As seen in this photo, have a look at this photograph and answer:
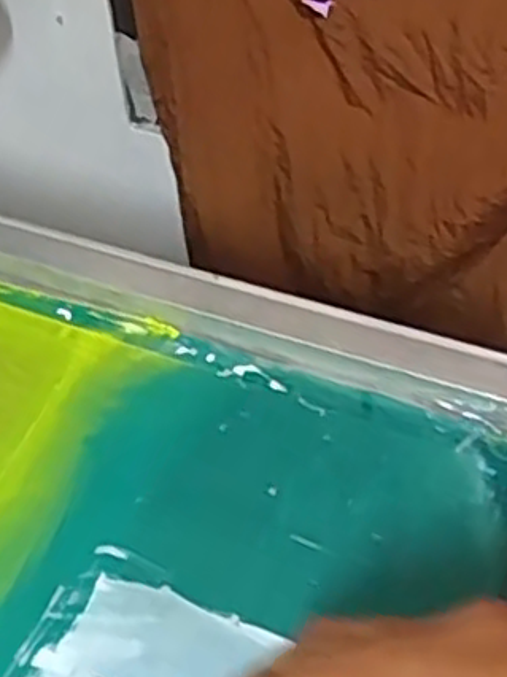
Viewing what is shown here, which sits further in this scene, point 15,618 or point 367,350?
point 367,350

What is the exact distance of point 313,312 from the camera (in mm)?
635

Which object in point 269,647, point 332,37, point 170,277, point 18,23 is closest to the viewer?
point 269,647

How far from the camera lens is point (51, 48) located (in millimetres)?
886

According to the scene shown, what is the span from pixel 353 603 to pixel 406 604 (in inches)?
1.09

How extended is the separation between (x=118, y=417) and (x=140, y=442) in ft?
0.083

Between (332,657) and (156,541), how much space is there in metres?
0.233

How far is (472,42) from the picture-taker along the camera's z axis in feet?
2.195

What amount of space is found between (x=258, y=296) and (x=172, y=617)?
8.26 inches

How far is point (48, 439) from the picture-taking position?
2.035 feet

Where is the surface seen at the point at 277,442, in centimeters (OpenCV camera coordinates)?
(1.5, 6.3, 60.8)

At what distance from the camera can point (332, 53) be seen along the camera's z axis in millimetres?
752

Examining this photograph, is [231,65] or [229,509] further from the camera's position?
[231,65]

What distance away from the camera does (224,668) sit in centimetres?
52.6

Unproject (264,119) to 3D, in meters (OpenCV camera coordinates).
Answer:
(0.010, -0.193, 0.826)

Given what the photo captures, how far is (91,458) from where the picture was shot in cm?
61.1

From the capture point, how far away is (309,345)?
630 millimetres

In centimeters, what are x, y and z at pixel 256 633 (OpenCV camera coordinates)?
(0.1, 15.5, 53.6)

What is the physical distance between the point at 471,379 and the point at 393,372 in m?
0.048

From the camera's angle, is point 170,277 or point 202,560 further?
point 170,277

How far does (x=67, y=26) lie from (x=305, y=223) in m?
0.290

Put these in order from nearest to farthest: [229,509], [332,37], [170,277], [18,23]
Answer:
[229,509] → [170,277] → [332,37] → [18,23]

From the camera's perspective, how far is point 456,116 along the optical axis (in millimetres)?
723
